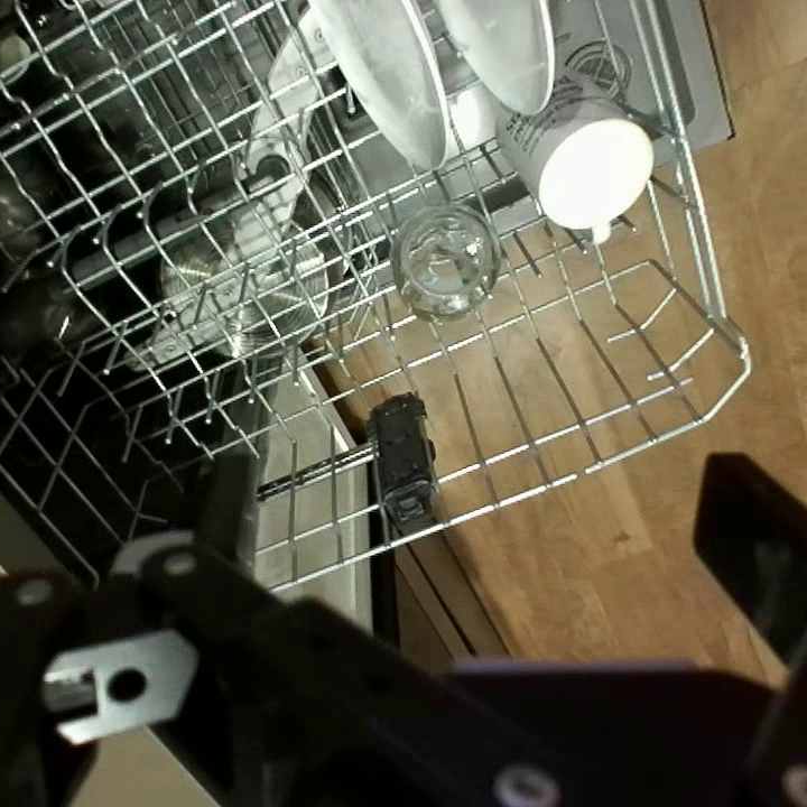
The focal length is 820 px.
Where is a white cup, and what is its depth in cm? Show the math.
Pixel: (574, 147)
Edges: (536, 115), (629, 206)
Size in pixels = √((629 - 536)² + (206 - 115)²) = 130 px
Actual size ≈ 9.1 cm
Depth = focal length × actual size / size in pixels = 820 × 9.1 / 130 = 57.4 cm
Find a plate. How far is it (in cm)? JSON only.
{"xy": [409, 85], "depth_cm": 52.5}
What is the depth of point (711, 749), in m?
0.085
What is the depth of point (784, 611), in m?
0.132
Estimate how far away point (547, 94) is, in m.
0.501
